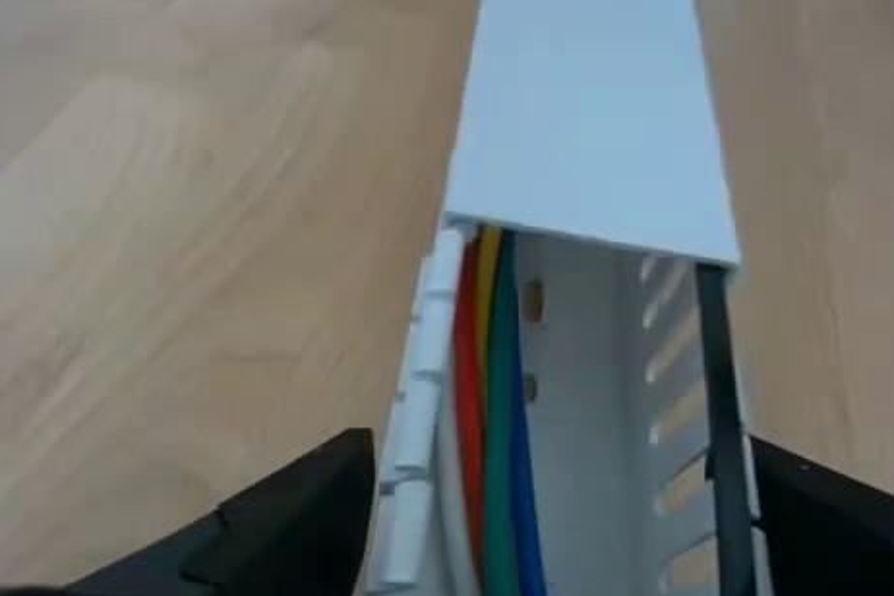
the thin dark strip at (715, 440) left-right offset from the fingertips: Right: 0.02 meters
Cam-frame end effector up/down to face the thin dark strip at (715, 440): Up
